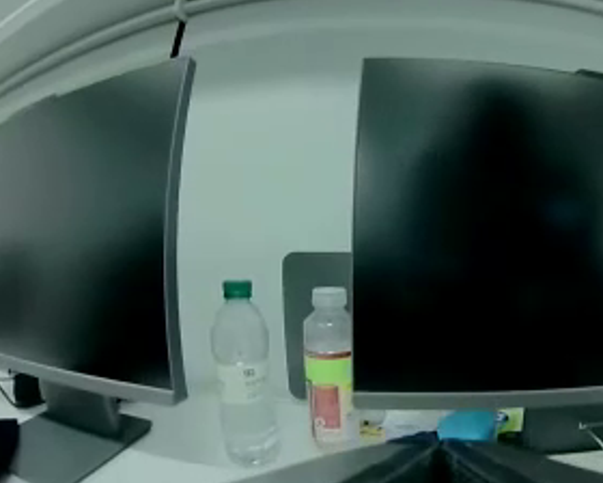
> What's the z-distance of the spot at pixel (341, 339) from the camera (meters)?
0.357 m
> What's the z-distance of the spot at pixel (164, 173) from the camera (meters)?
0.303 m
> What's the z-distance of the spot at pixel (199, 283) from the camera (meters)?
0.860 m
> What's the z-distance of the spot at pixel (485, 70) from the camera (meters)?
0.245 m
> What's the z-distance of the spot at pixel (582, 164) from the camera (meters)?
0.206 m
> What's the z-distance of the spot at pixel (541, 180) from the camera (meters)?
0.218 m
